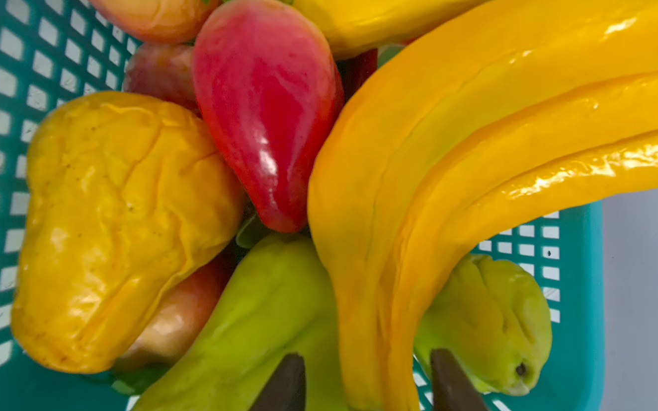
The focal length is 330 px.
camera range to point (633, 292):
0.342 metres.
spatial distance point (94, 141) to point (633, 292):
0.481 metres.
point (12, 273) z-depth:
0.114 metres.
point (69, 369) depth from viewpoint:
0.112 metres.
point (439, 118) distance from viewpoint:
0.087 metres.
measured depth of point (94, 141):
0.106 metres.
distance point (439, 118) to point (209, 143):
0.075 metres.
